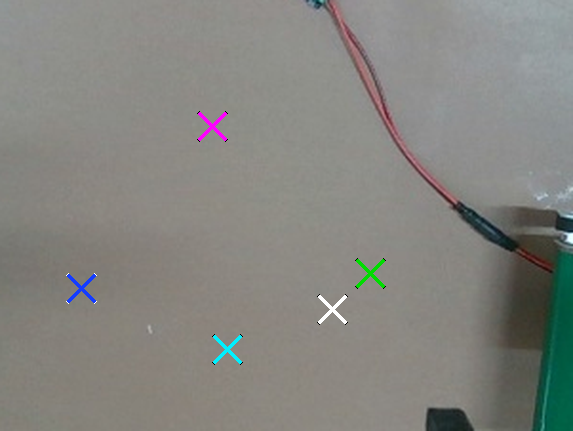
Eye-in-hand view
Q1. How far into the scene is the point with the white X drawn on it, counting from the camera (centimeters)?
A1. about 60.8 centimeters

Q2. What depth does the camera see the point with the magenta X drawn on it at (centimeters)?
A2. about 57.1 centimeters

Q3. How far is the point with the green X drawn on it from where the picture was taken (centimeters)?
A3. about 60.3 centimeters

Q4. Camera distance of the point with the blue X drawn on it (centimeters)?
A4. about 59.4 centimeters

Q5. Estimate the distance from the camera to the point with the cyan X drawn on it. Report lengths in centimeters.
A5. about 61.1 centimeters

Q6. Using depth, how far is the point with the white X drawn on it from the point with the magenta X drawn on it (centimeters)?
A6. about 17.7 centimeters

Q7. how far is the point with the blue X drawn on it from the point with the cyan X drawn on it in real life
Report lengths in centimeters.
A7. about 12.8 centimeters

